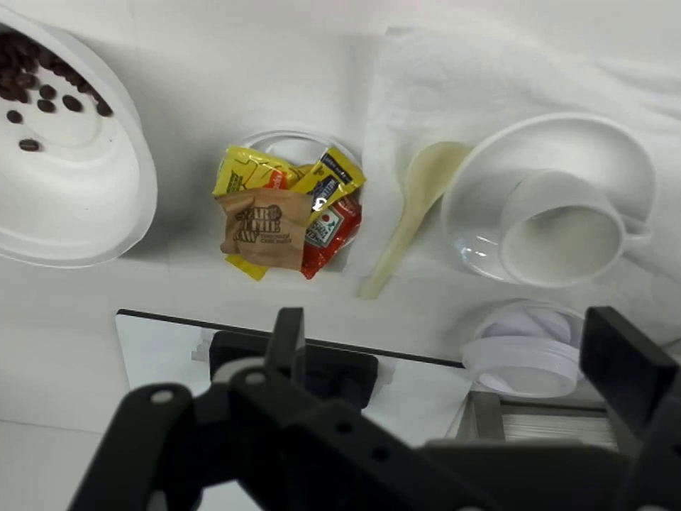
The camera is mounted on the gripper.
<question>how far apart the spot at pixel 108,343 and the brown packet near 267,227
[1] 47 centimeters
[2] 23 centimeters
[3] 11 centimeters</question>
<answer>2</answer>
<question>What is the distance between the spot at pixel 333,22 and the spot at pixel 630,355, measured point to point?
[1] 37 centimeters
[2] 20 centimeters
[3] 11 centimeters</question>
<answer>2</answer>
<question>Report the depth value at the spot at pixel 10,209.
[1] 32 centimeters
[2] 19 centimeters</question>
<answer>1</answer>
